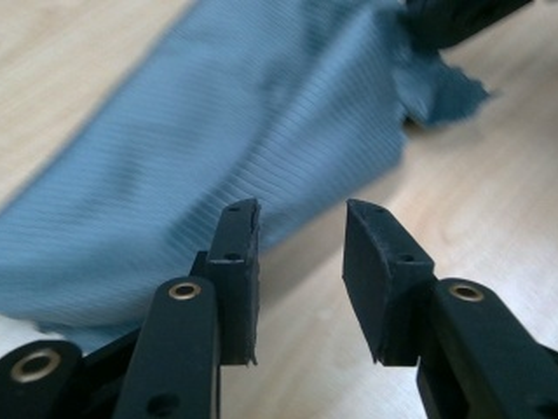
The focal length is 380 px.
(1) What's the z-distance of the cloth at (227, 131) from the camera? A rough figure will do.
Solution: Around 164 millimetres.
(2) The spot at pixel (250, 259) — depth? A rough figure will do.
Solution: Around 78 millimetres.
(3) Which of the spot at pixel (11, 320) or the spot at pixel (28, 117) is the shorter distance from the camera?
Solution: The spot at pixel (11, 320).
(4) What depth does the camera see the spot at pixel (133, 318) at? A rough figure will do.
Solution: Around 118 millimetres.
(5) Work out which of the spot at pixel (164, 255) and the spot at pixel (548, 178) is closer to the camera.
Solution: The spot at pixel (164, 255).
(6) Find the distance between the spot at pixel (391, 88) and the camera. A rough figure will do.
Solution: Around 166 millimetres.
